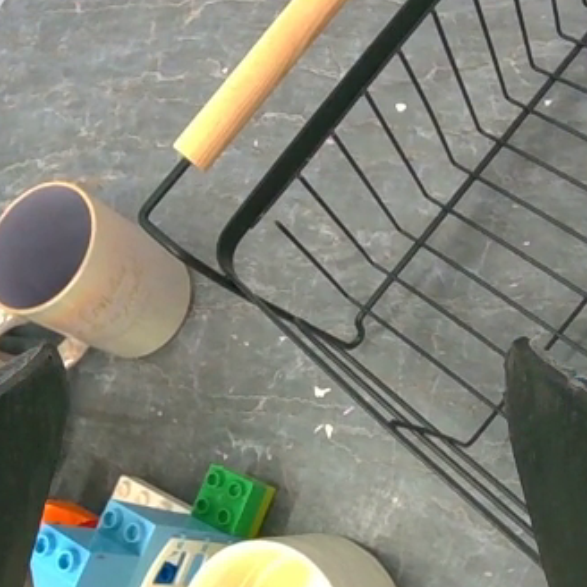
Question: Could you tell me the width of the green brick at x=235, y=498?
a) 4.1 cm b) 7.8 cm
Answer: a

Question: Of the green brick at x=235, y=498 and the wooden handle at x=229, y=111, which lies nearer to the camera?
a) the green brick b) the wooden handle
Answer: b

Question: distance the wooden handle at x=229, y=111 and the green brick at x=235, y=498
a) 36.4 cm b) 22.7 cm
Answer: b

